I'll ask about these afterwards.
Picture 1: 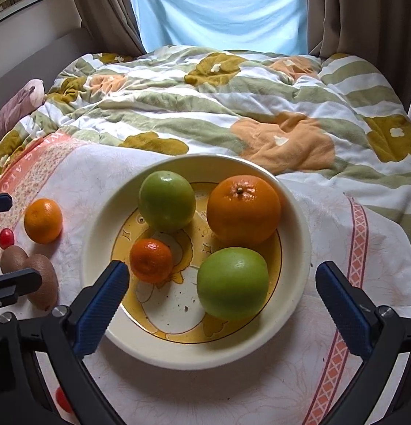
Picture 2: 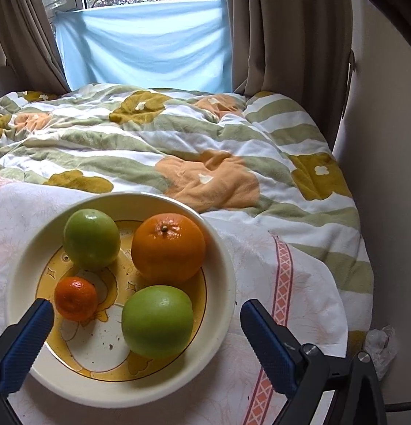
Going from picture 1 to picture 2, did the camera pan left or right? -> right
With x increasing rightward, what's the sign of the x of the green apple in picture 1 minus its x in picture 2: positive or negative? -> positive
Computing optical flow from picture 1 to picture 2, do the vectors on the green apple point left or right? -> left
